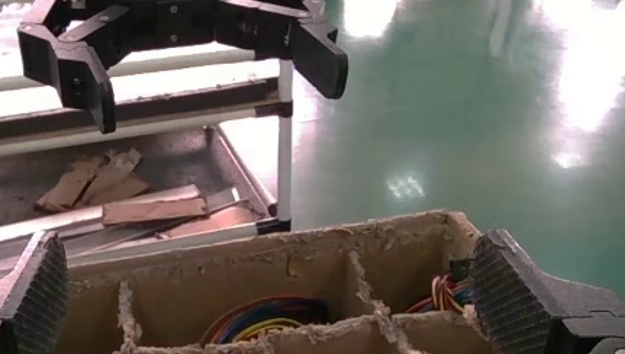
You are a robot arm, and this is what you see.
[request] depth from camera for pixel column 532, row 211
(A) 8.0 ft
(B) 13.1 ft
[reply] A
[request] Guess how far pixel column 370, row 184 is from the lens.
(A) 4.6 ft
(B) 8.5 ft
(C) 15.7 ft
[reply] B
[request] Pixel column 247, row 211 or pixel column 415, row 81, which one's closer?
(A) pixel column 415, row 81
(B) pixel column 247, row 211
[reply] B
